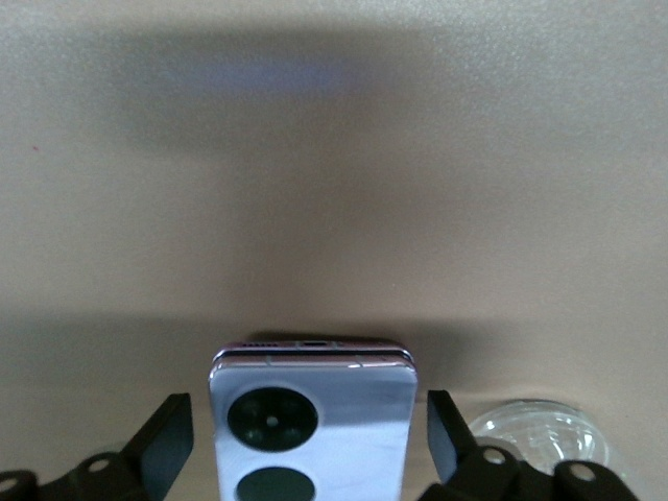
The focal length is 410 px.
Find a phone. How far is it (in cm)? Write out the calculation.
Location: (308, 419)
Edges: (214, 420), (409, 420)
Span in the image = 409 - 214 = 195 px
True span ≈ 7.1 cm
Depth = focal length × true span / span in the image = 410 × 7.1 / 195 = 14.9 cm
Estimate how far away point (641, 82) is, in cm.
11.0
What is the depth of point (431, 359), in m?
0.155
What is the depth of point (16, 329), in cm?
16.0
